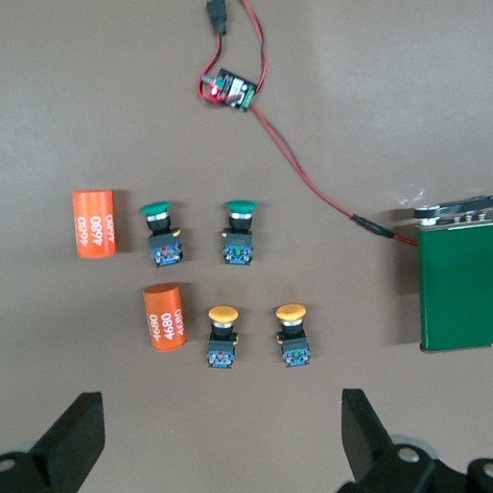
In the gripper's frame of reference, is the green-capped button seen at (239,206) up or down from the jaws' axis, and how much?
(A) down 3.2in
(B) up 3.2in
B
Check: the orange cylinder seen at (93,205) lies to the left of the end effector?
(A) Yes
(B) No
A
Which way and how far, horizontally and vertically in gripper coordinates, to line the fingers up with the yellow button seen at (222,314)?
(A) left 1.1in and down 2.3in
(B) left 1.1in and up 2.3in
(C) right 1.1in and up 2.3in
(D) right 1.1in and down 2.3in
A
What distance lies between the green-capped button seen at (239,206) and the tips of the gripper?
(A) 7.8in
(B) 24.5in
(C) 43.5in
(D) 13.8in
D
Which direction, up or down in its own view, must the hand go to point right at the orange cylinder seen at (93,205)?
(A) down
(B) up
B
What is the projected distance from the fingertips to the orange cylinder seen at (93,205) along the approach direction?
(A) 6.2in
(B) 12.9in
B
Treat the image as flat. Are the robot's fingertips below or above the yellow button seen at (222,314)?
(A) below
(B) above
A
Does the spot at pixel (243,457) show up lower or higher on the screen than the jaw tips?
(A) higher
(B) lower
B
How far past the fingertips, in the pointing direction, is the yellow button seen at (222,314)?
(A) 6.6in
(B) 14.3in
B
